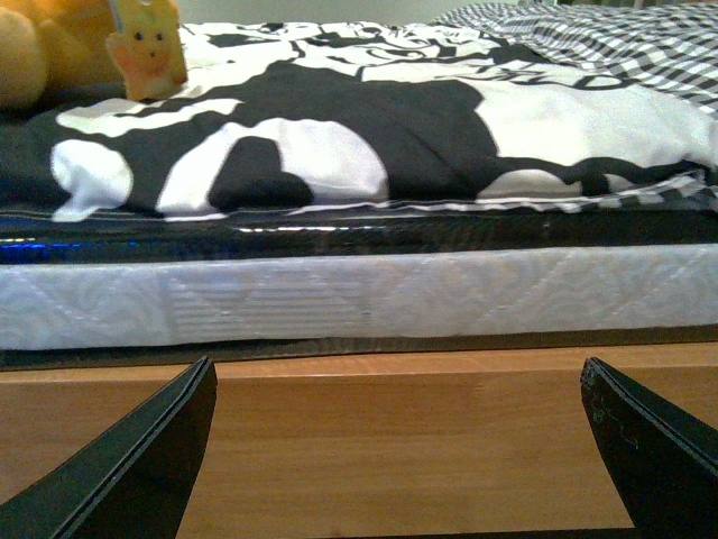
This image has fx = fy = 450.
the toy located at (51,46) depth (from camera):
29.3 cm
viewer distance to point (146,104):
29.9 cm
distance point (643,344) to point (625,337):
1.3 cm
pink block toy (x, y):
not visible
